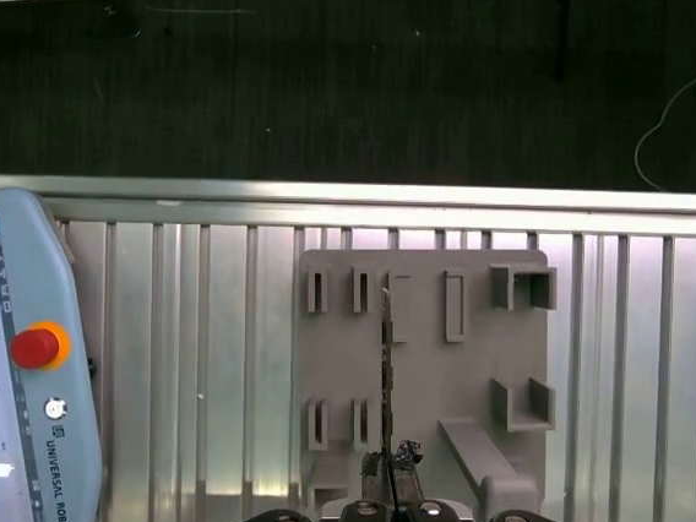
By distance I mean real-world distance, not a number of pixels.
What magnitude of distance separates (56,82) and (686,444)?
147.1 cm

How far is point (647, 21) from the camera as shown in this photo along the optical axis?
4.120 feet

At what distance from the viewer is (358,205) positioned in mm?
414

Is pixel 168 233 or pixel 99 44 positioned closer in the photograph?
pixel 168 233

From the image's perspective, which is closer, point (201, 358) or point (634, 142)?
point (201, 358)

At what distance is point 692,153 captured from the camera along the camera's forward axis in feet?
4.113

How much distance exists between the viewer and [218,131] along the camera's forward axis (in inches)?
48.96

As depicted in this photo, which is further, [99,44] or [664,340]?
[99,44]

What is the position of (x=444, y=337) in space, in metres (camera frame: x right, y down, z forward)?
(0.081, 0.064, 0.404)

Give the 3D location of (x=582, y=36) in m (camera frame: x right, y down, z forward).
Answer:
(0.610, -0.585, 1.251)

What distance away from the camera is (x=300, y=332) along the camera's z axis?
406mm

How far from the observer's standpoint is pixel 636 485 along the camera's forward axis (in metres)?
0.410

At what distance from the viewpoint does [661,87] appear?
1.254 metres

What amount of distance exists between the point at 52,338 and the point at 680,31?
1561 mm

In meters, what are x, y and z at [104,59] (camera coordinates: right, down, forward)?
(-0.620, -0.515, 1.247)

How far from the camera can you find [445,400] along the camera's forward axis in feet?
1.325

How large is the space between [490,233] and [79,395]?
0.355 m

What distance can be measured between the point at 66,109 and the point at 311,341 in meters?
1.180

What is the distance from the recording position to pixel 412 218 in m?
0.413

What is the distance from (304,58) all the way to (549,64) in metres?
0.631

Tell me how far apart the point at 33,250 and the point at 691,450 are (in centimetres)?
56.7
